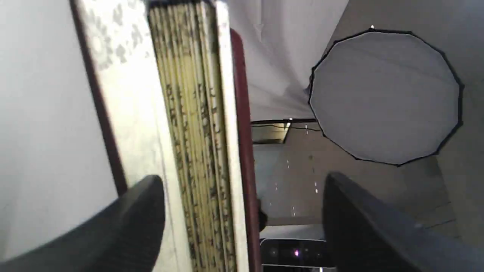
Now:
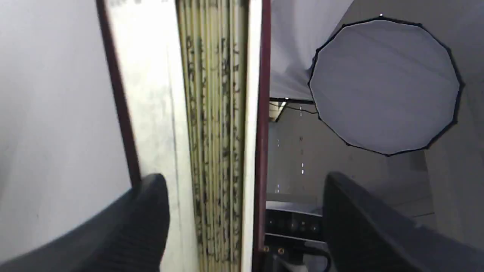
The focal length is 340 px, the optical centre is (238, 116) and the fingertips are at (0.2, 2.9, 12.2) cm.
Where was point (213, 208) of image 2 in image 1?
[207, 250]
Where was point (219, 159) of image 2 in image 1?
[208, 200]
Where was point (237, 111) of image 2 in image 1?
[220, 151]
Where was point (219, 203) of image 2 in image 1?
[211, 243]
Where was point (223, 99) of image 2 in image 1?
[205, 140]
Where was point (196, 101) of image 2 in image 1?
[180, 144]
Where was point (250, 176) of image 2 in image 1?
[238, 213]
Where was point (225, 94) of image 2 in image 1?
[206, 135]
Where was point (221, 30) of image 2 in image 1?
[196, 77]
